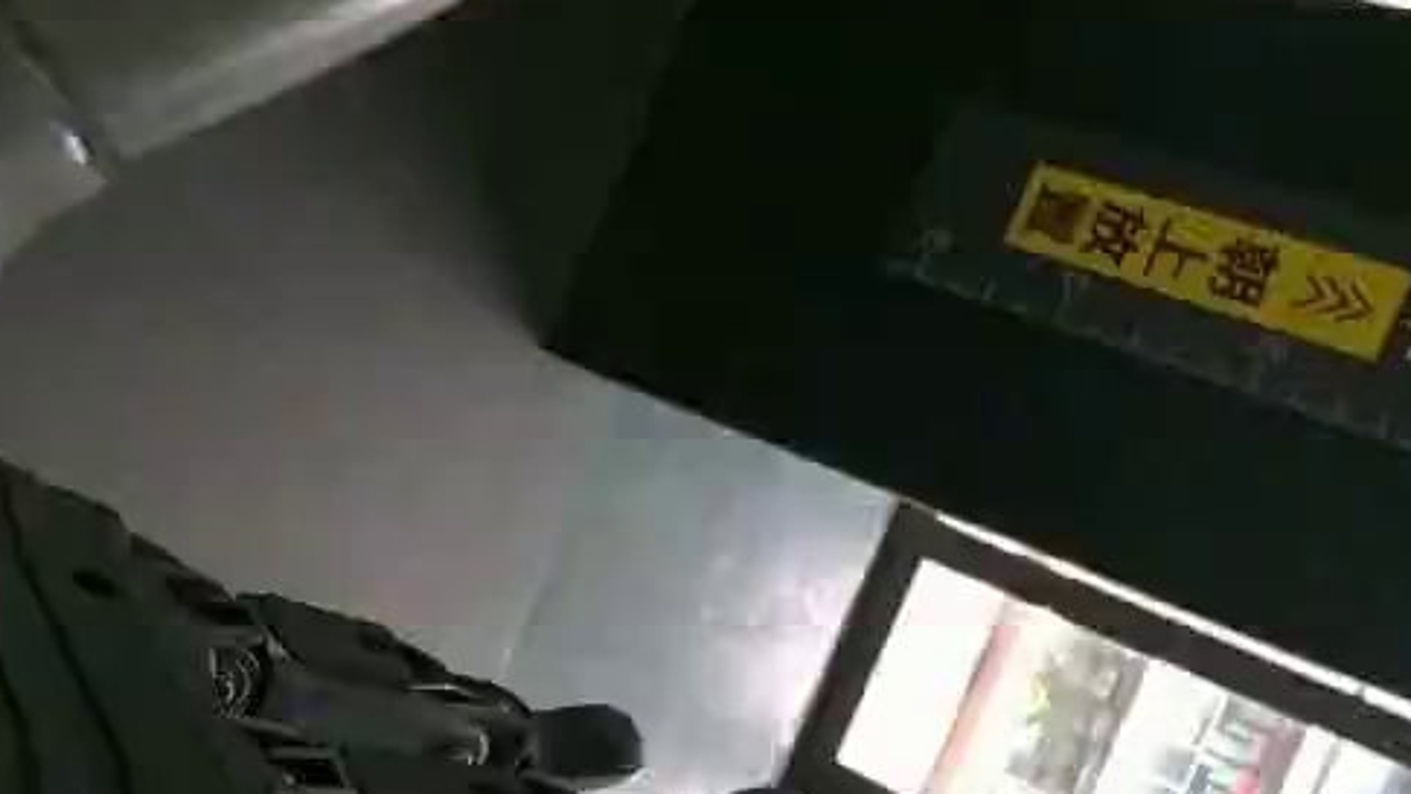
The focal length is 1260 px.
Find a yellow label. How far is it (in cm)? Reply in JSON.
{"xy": [1202, 257], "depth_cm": 30.6}
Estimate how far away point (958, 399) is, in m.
0.33
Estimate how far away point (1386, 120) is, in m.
0.29
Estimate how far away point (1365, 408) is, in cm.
28.6
